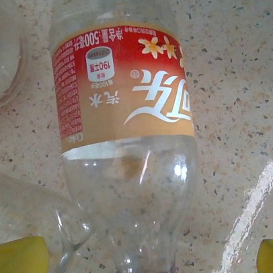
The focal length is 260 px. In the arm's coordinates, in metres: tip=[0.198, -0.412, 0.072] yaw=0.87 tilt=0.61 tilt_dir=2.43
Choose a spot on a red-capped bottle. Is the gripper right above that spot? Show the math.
Red-capped bottle: at (124, 130)
Where the gripper would land: (151, 246)
Gap right in the picture: about -0.010 m
Gap up in the picture: about 0.043 m
Picture right, in the arm's axes = (cos(yaw), sin(yaw)) = (cos(0.87), sin(0.87)) = (0.645, 0.764)
Picture up, in the arm's axes = (-sin(yaw), cos(yaw)) = (-0.764, 0.645)
Move = gap right * picture right + gap up * picture up = -0.010 * (0.645, 0.764) + 0.043 * (-0.764, 0.645) = (-0.039, 0.020) m
Goal = tip + move = (0.198, -0.412) + (-0.039, 0.020) = (0.159, -0.392) m
Length of the move = sqrt((-0.039)^2 + 0.020^2) = 0.044 m
Lined up (within 0.02 m)? 0.044 >= 0.02, so no
